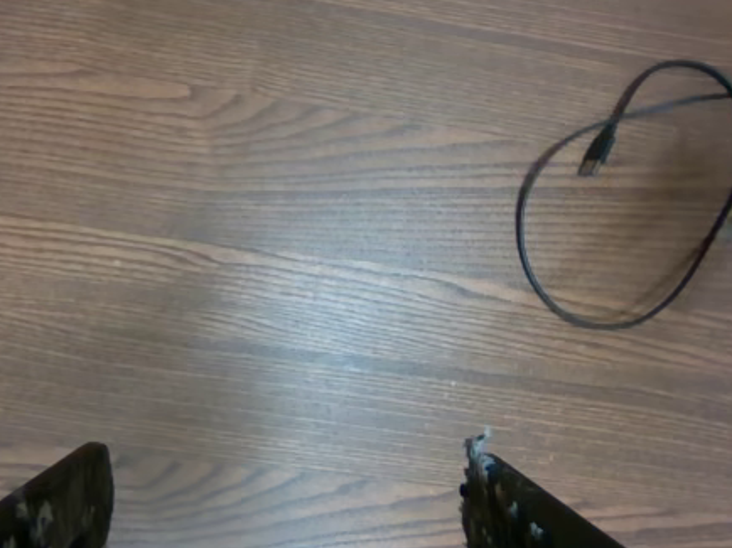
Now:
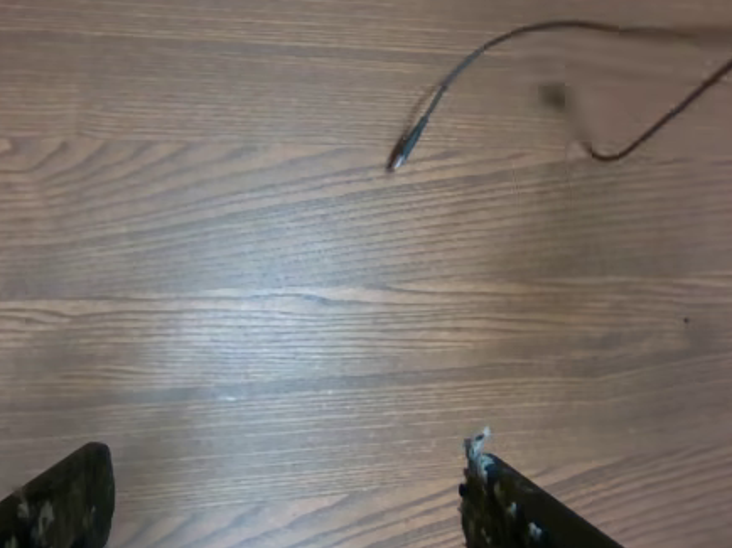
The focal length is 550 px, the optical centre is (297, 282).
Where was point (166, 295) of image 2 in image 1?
[310, 258]
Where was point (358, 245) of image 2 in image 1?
[507, 241]
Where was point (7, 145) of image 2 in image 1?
[186, 92]
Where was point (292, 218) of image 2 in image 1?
[445, 203]
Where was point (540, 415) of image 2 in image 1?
[671, 453]
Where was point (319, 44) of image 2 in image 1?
[500, 30]
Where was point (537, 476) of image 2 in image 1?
[654, 514]
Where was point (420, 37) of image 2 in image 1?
[609, 35]
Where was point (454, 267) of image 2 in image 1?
[604, 280]
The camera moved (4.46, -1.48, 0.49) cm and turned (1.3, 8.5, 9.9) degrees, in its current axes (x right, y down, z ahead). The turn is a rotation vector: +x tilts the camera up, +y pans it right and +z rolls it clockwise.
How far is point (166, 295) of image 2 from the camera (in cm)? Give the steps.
Match in image 1: (310, 258)
Lens distortion: small
Without the rotation = (310, 258) rotated by (-1.3, -8.5, -9.9) degrees = (225, 275)
Disparity in x = 225 - 166 = 59 px
Pixels from centre = 225 - 297 = -72 px
Depth = (focal length * move right - pixels from centre * move ahead) / disparity = (550 * 4.46 - (-72) * 0.49) / 59 = (2453 - (-35.28)) / 59 = 2488.28 / 59 = 42.2 cm
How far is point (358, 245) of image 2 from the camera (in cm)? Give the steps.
Match in image 1: (507, 241)
Lens distortion: small
Without the rotation = (507, 241) rotated by (-1.3, -8.5, -9.9) degrees = (409, 228)
Disparity in x = 409 - 358 = 51 px
Pixels from centre = 409 - 297 = 112 px
Depth = (focal length * move right - pixels from centre * move ahead) / disparity = (550 * 4.46 - 112 * 0.49) / 51 = (2453 - 54.88) / 51 = 2398.12 / 51 = 47.0 cm
